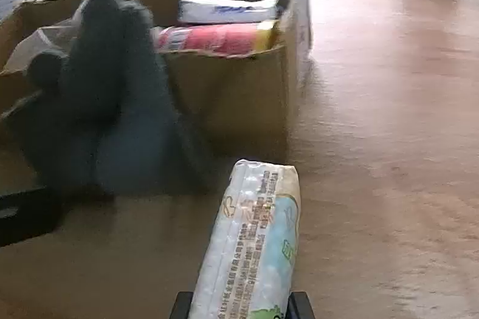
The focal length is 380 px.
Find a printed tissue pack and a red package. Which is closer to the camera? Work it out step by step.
Printed tissue pack: at (256, 243), depth ≈ 10.3 cm
Red package: at (216, 39), depth ≈ 16.2 cm
Comparison: 10.3 < 16.2
Closer: printed tissue pack
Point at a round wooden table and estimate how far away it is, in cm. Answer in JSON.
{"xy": [458, 195], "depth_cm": 15.7}
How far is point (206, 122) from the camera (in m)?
0.173
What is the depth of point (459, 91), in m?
0.202
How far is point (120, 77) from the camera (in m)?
0.143
